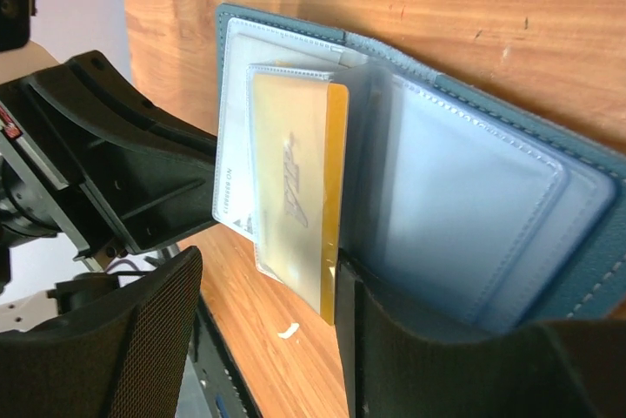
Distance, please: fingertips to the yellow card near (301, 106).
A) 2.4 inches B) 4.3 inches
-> A) 2.4 inches
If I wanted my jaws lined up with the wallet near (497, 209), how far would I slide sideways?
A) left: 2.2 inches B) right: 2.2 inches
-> B) right: 2.2 inches
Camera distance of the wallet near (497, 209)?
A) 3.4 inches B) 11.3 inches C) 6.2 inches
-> A) 3.4 inches
